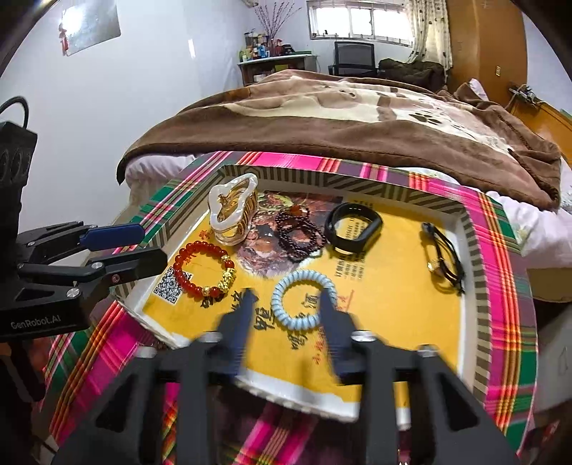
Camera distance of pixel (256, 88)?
30.5 in, roughly.

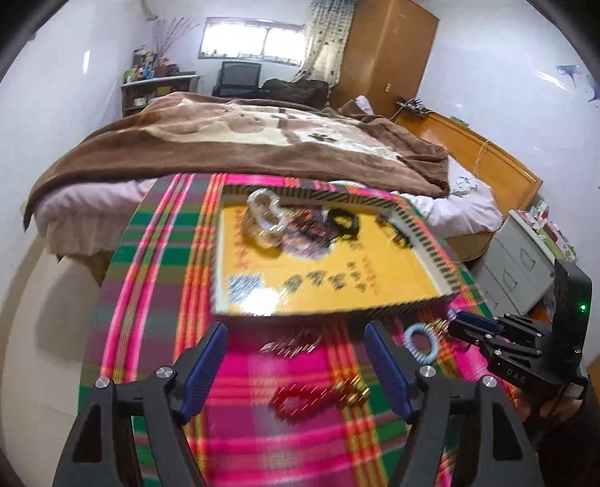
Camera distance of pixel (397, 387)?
2.8 in, roughly.

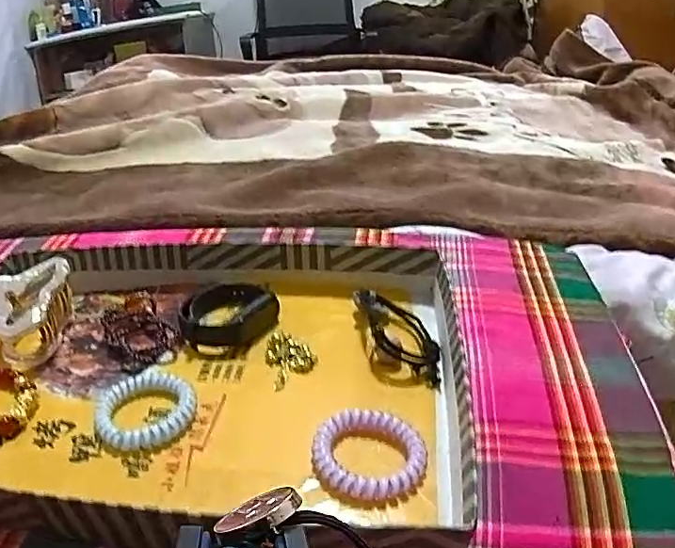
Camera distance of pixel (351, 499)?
9.4 in, roughly.

